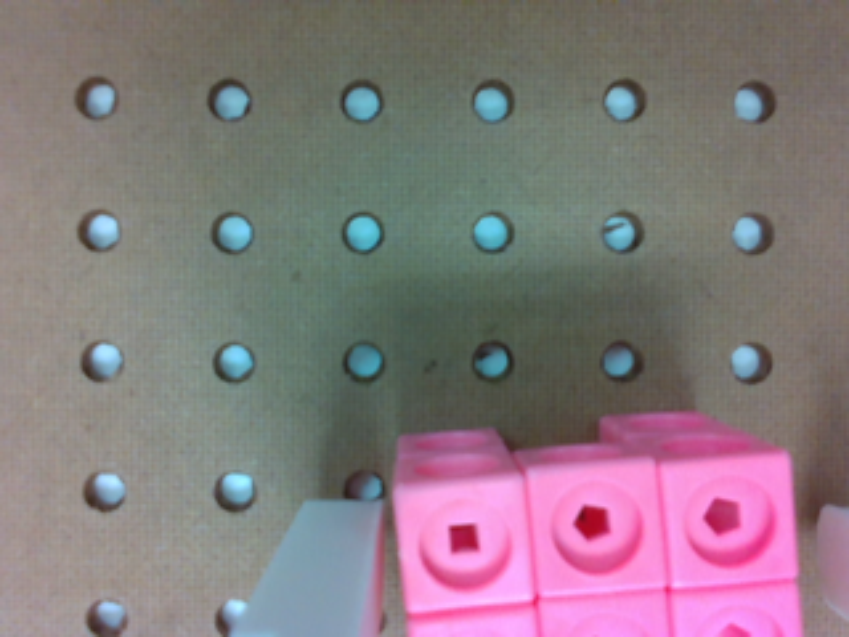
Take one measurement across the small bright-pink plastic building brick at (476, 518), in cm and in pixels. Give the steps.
Actual size ≈ 1.9 cm
Edge pixels: (396, 526), (525, 514)
Apparent size = √((525 − 396)² + (526 − 514)²) = 130 px
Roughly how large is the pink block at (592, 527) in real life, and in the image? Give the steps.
Actual size ≈ 2.2 cm
Edge pixels: (584, 446), (599, 589)
Apparent size = √((599 − 584)² + (589 − 446)²) = 144 px
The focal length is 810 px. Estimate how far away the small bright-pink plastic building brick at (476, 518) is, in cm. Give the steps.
Distance from the camera = focal length × actual size ÷ apparent size = 810 × 1.9 ÷ 130 = 11.8 cm
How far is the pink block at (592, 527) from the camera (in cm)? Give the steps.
Distance from the camera = focal length × actual size ÷ apparent size = 810 × 2.2 ÷ 144 = 12.4 cm
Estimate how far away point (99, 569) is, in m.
0.159
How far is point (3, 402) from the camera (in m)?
0.158
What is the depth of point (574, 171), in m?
0.158
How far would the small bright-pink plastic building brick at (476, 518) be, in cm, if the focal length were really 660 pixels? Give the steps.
Distance from the camera = focal length × actual size ÷ apparent size = 660 × 1.9 ÷ 130 = 9.6 cm
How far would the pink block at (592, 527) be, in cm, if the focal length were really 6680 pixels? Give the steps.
Distance from the camera = focal length × actual size ÷ apparent size = 6680 × 2.2 ÷ 144 = 102.1 cm
